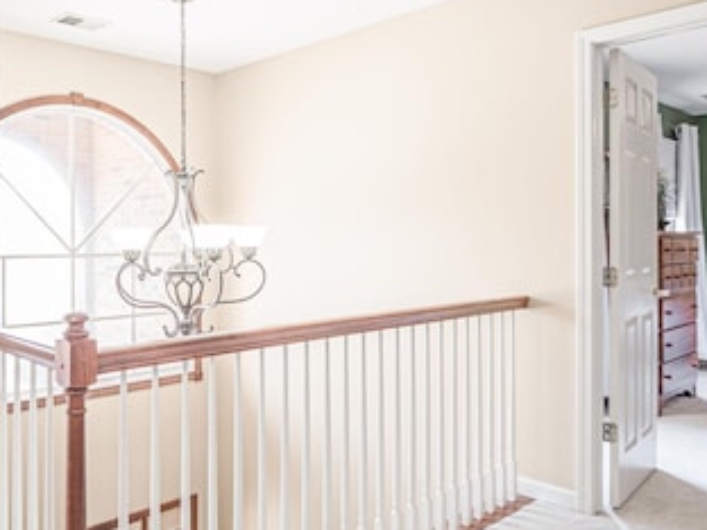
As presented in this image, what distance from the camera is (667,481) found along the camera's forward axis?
3752 millimetres

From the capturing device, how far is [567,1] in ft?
10.5

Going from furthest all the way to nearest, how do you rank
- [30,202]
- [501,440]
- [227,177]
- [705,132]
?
[705,132] → [227,177] → [30,202] → [501,440]

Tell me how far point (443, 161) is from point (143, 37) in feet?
6.25

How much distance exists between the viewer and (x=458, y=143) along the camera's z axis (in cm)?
360

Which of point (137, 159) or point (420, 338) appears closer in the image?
point (420, 338)

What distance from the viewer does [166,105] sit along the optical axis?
4.56 meters

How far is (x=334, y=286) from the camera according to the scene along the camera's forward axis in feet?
13.8

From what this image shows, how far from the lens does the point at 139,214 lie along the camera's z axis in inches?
180

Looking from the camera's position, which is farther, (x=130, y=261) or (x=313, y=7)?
(x=313, y=7)

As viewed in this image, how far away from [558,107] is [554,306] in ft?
2.93

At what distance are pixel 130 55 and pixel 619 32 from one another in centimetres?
286

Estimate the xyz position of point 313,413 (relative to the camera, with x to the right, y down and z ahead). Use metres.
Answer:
(-0.27, 0.91, 4.31)

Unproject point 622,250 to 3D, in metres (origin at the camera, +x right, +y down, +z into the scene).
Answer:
(1.16, -0.07, 3.35)

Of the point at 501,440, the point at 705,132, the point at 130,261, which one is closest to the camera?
the point at 130,261

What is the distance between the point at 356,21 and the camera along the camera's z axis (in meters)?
3.84

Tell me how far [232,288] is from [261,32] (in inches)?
71.0

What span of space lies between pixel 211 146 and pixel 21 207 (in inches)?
57.8

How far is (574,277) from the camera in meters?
3.25

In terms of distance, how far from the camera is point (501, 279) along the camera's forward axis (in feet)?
11.4

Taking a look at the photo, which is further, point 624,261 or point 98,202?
point 98,202

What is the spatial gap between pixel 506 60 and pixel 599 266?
105 centimetres

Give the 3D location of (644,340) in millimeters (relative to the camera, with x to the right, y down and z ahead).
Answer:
(1386, 364, 3719)
